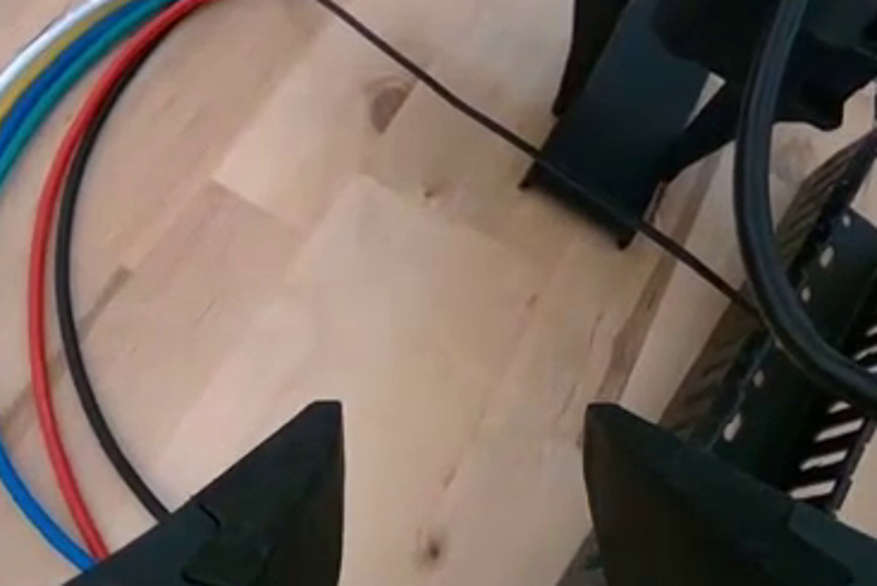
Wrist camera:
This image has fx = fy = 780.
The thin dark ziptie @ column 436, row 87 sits 25 centimetres from the gripper's fingertips.
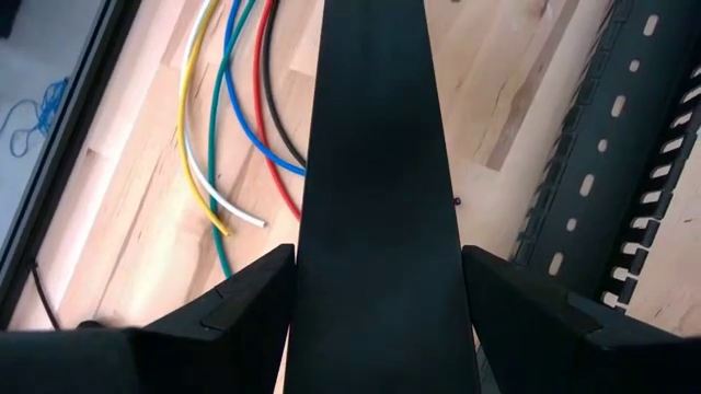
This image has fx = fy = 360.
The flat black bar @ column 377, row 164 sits 3 centimetres from the gripper's fingertips.
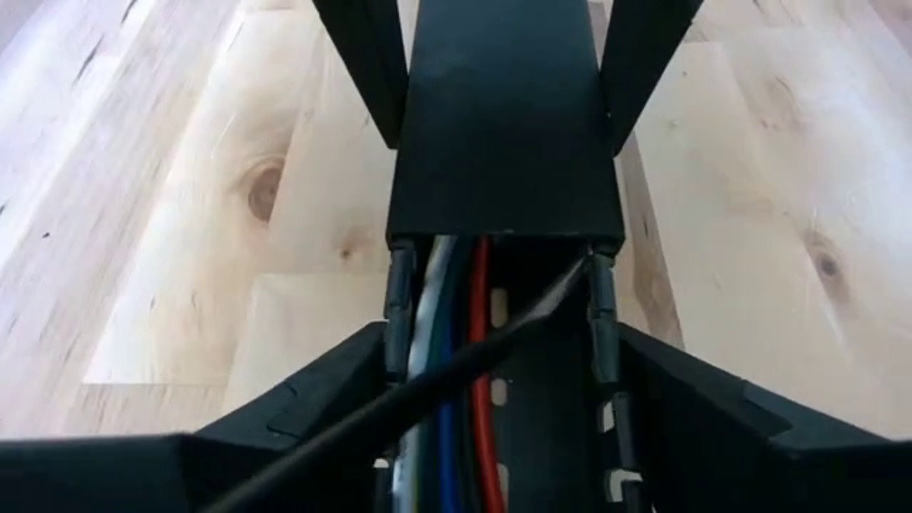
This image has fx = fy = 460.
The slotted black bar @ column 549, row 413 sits 2 centimetres from the gripper's fingertips.
